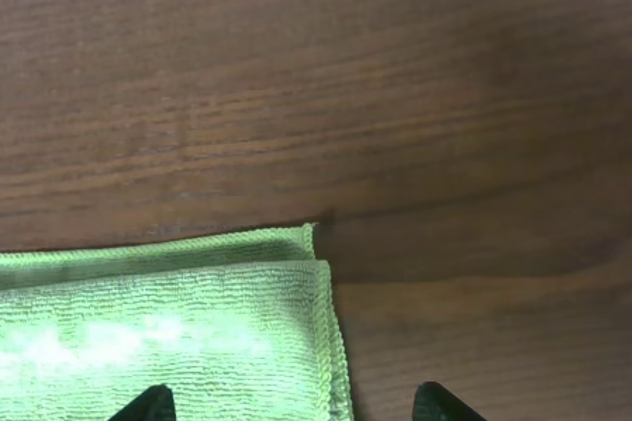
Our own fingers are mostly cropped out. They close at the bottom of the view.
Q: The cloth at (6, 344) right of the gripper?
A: No
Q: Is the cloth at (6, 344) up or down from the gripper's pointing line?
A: Down
